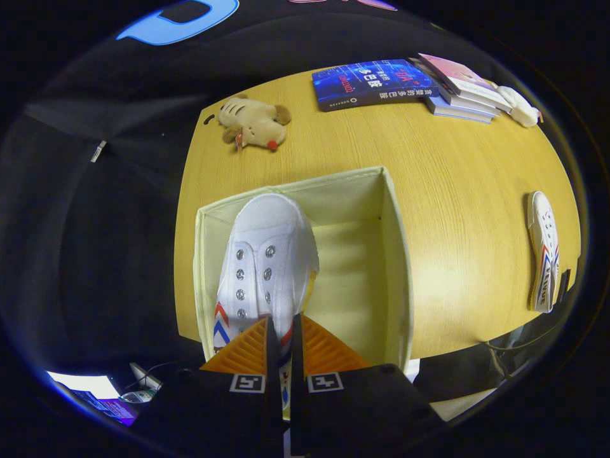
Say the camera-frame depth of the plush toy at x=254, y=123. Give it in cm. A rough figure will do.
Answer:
36 centimetres.
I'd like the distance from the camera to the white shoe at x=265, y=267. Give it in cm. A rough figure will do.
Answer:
15 centimetres.
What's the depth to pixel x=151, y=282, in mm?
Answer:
628 millimetres.
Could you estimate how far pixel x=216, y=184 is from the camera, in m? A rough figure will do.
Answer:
0.43 metres.
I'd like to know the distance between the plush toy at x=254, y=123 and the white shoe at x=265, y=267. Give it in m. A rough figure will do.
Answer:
0.36 metres.
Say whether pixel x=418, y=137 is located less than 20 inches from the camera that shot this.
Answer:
Yes.
